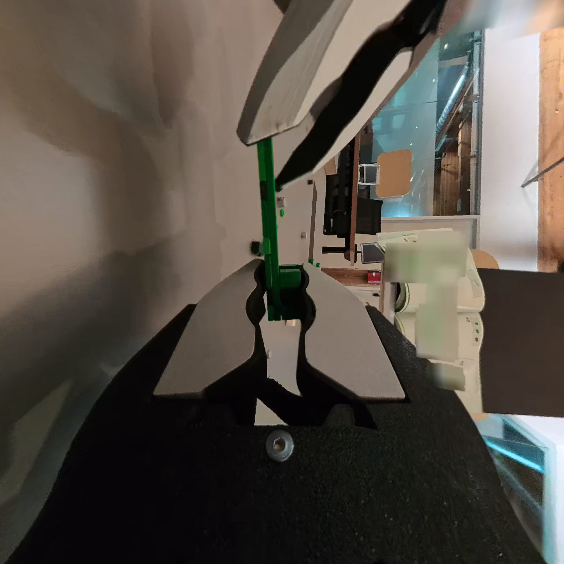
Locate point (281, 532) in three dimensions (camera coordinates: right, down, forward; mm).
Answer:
(0, 41, 39)

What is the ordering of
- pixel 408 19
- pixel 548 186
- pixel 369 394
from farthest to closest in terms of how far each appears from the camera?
pixel 548 186 > pixel 408 19 > pixel 369 394

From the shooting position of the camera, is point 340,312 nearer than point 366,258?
Yes

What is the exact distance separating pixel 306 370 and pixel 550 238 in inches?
181.82

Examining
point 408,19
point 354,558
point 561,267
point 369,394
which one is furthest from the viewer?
point 561,267

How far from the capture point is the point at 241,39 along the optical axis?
0.603 feet

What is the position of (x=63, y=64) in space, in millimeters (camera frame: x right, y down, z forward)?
(-71, -71, 77)

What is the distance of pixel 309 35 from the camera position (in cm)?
7.1

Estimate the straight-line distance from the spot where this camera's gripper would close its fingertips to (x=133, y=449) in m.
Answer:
0.108

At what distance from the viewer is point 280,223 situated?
304 millimetres

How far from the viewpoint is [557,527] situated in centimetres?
193.2

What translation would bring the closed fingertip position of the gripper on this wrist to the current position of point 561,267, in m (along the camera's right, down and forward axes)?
(3.336, -0.164, 2.684)

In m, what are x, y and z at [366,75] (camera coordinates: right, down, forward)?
(0.042, -0.101, 0.116)

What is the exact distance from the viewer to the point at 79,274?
3.37 inches

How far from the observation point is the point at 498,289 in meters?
0.474

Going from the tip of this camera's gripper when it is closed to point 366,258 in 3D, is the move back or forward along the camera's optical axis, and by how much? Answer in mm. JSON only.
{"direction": "forward", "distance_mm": 2777}

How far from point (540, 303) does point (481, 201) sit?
3.937m

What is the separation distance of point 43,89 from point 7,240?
0.048 m

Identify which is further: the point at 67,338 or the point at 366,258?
the point at 366,258

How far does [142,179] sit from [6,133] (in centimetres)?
4.4

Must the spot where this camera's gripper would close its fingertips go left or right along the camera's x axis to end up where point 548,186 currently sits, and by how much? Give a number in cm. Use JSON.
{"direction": "right", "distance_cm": 350.7}

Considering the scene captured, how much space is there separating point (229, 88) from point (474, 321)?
21.70 inches

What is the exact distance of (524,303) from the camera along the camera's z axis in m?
0.472

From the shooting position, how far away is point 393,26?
117mm

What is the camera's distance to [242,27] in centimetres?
18.5

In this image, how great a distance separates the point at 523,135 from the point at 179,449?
5.118m

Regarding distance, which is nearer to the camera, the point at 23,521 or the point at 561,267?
the point at 23,521
